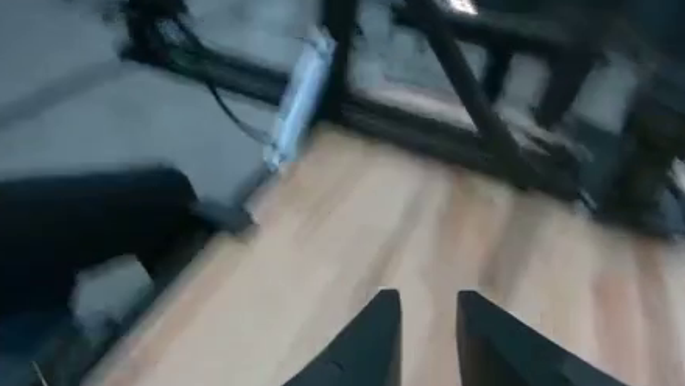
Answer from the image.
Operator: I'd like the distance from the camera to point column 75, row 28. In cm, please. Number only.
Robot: 266
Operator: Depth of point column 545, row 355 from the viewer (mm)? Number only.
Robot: 71
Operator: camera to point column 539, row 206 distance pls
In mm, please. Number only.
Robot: 531
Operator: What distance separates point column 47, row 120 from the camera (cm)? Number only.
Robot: 201
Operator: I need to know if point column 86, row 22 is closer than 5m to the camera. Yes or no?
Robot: yes
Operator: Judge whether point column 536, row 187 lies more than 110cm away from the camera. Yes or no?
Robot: no
